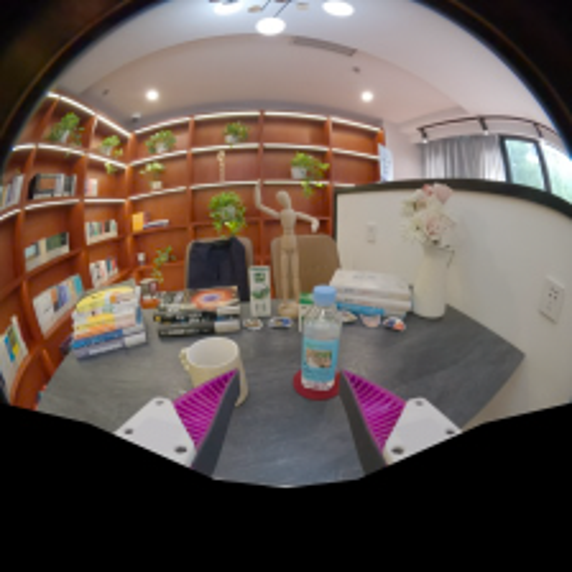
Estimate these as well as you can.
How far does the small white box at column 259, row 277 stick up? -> It's 127 mm tall.
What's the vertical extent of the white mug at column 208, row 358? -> I'd say 86 mm.
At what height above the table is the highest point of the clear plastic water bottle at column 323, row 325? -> It reaches 166 mm.
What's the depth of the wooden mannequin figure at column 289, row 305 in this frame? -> Maybe 617 mm.
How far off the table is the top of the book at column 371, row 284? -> It reaches 77 mm.
